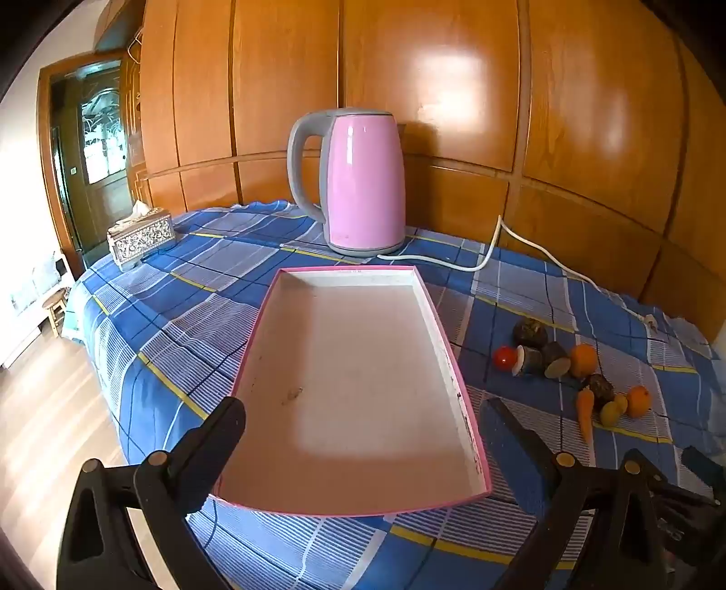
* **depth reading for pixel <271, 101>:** 21 inches
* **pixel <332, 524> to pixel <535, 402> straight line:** 9 inches
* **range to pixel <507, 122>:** 15 inches
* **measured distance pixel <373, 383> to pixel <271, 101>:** 29 inches
